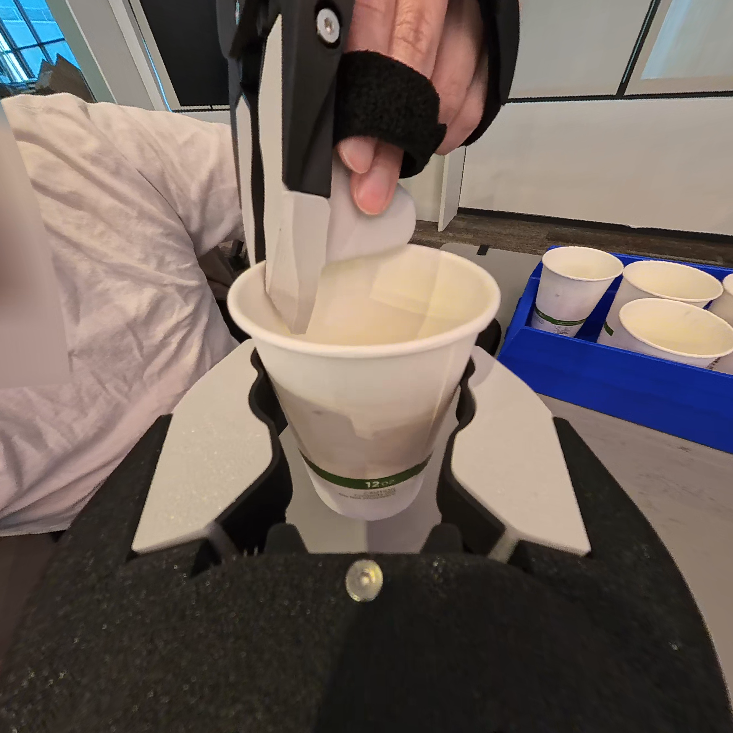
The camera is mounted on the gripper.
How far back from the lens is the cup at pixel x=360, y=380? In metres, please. 0.082 metres
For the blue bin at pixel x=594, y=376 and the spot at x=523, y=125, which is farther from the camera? The spot at x=523, y=125
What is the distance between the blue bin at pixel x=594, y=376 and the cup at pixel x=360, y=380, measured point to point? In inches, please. 13.8 inches
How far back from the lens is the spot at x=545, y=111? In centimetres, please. 208.8 centimetres
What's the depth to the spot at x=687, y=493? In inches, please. 11.6 inches
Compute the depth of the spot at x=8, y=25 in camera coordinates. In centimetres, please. 301.8 centimetres
